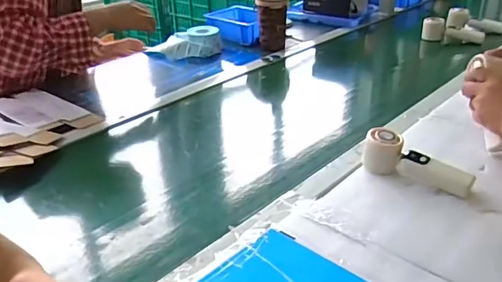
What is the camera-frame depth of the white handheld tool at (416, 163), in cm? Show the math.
Edge pixels: (363, 147), (475, 177)
Actual size across the view ≈ 17.4 cm
Apparent size = √((475 − 363)² + (177 − 147)²) = 116 px
Focal length ≈ 480 px
Depth = focal length × actual size / apparent size = 480 × 17.4 / 116 = 72.0 cm
